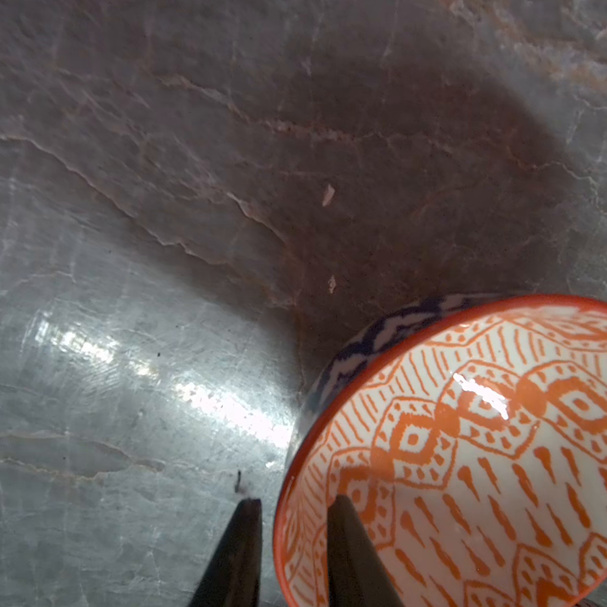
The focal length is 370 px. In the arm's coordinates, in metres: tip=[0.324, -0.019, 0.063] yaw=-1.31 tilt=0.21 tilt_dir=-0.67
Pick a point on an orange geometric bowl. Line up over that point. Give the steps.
Orange geometric bowl: pixel (482, 451)
Spot straight below the gripper: (294, 514)
Error right in the picture ≈ 0.081 m
Error up in the picture ≈ -0.021 m, ignoring height (the point only appears above the landing spot because of the viewpoint)
Picture right, in the arm's axes = (cos(yaw), sin(yaw)) = (cos(-1.31), sin(-1.31)) = (0.258, -0.966)
Picture up, in the arm's axes = (-sin(yaw), cos(yaw)) = (0.966, 0.258)
Move = error right * picture right + error up * picture up = 0.081 * (0.258, -0.966) + (-0.021) * (0.966, 0.258) = (0.001, -0.084) m
Target = tip + move = (0.324, -0.019) + (0.001, -0.084) = (0.325, -0.103) m
Distance to move = sqrt(0.001^2 + (-0.084)^2) = 0.084 m
Already lined up (within 0.02 m)? 0.084 >= 0.02, so no
